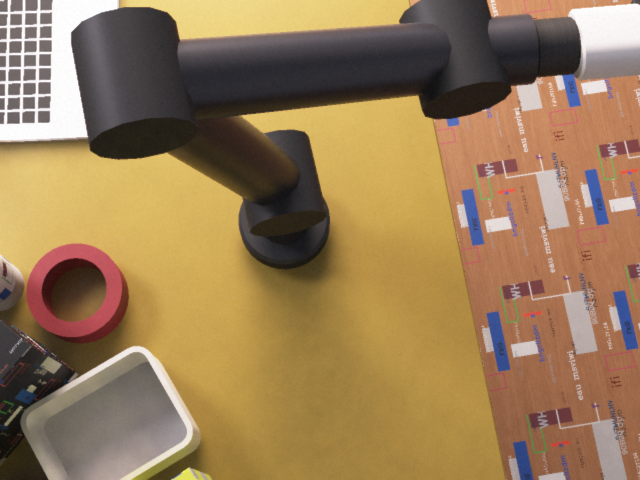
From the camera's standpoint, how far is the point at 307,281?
53.61 inches

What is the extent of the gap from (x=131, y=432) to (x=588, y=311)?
1.060 m

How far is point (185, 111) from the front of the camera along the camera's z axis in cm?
84.4

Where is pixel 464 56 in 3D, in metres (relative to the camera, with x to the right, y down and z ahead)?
(0.127, -0.161, 0.989)

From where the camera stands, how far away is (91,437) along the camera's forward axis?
1314 millimetres

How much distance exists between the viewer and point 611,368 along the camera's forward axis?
6.766 feet

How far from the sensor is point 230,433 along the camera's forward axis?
4.324 feet

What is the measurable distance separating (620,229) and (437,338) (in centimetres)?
90.1

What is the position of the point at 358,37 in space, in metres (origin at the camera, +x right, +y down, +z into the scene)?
(0.033, -0.171, 0.949)

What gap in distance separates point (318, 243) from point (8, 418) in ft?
1.324

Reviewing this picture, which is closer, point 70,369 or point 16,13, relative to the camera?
point 70,369

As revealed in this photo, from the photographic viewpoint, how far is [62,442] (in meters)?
1.313

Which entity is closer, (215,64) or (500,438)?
(215,64)

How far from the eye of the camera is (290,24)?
1.443 meters

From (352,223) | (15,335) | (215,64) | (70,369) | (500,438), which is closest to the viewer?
(215,64)

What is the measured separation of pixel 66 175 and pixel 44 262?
131 millimetres

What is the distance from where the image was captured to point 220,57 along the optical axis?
2.879ft

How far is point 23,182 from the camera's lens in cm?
139.2

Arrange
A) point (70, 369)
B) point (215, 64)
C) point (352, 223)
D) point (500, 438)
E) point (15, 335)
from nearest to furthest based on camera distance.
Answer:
1. point (215, 64)
2. point (15, 335)
3. point (70, 369)
4. point (352, 223)
5. point (500, 438)

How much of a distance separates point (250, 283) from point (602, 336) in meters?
0.946

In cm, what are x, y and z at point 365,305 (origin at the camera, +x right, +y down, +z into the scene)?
(5.5, 7.9, 135.4)

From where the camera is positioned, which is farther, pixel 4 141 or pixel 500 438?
pixel 500 438

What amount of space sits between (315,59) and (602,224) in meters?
1.330
